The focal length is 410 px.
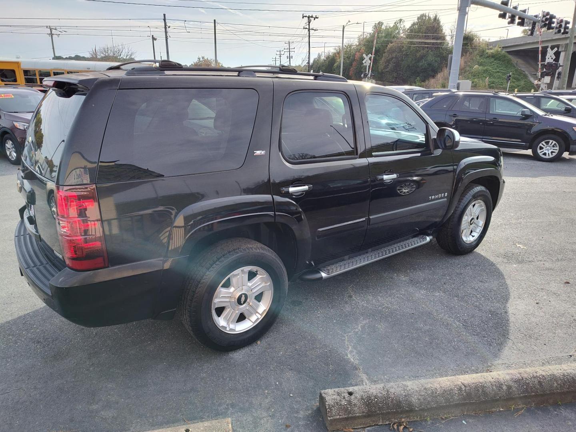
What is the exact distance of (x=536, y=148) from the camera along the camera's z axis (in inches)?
428

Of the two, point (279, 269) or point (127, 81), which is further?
point (279, 269)

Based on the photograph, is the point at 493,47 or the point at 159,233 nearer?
the point at 159,233

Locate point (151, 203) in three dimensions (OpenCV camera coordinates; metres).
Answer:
(-0.79, -0.08, 2.36)

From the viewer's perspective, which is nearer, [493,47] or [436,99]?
[436,99]

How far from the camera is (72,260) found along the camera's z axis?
228 centimetres

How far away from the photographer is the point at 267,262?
9.36ft

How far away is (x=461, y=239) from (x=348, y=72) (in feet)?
241

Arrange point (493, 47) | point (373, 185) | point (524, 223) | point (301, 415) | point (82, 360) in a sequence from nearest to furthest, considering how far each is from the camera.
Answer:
1. point (301, 415)
2. point (82, 360)
3. point (373, 185)
4. point (524, 223)
5. point (493, 47)

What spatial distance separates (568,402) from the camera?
8.24 feet

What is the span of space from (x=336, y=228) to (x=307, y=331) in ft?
2.76

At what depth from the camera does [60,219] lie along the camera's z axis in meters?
2.24

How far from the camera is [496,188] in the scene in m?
4.80

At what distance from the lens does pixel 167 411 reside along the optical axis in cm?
238

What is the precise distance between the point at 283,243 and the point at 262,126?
0.90 meters

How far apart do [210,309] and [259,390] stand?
60cm

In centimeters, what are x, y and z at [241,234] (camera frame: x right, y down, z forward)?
(-33, 13, 290)

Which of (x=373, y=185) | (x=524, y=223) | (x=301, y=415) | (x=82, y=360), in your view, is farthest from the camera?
(x=524, y=223)

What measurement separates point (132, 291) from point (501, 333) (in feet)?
9.01

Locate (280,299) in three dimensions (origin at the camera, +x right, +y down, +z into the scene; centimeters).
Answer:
(-6, 62, 305)

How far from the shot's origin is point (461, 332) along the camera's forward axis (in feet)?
10.5

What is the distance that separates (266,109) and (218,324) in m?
1.53

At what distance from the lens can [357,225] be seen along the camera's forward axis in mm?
3461
